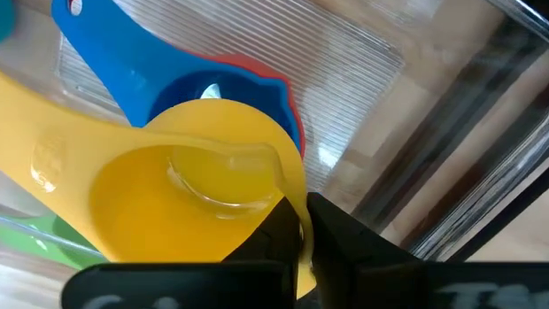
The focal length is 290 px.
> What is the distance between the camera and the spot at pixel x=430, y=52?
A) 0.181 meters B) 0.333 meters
A) 0.181 meters
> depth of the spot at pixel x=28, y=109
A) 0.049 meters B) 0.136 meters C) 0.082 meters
C) 0.082 meters
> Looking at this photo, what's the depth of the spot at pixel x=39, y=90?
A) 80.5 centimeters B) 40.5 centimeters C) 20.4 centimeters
C) 20.4 centimeters
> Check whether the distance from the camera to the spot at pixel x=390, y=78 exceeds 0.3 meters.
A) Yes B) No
B) No
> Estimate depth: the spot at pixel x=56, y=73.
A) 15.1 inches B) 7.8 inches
B) 7.8 inches
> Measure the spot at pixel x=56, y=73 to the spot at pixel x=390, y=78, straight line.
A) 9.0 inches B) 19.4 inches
A) 9.0 inches
